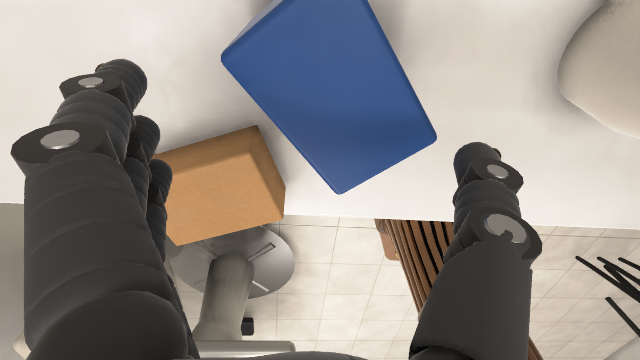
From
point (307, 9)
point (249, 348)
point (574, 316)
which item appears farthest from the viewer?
point (574, 316)

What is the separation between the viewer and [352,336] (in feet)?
7.819

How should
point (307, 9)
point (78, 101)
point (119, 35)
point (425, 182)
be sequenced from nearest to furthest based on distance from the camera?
point (78, 101) → point (307, 9) → point (119, 35) → point (425, 182)

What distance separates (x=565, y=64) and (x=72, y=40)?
0.457 m

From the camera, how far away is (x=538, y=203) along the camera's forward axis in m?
0.407

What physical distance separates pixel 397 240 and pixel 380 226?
162 millimetres

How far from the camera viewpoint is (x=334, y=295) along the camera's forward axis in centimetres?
203.7

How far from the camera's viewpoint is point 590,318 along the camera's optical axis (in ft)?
7.845

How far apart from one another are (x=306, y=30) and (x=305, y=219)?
58.54 inches

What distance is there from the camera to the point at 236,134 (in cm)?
31.1

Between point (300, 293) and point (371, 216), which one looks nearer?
point (371, 216)

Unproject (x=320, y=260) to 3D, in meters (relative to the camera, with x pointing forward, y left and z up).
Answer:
(1.813, -0.003, -0.490)

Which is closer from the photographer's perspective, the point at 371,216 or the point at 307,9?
the point at 307,9

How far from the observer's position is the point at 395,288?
202.2 centimetres

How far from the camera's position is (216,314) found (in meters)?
1.396

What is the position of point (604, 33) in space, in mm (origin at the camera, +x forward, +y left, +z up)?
(251, -240, 123)

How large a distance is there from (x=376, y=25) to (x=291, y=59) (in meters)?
0.047

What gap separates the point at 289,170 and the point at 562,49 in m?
0.302

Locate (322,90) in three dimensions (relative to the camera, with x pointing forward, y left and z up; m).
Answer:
(0.169, -0.001, 0.051)

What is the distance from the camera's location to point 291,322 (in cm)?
221.6

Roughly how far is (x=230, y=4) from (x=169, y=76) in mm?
91

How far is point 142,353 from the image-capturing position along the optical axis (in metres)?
0.038

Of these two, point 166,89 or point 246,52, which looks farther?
point 166,89
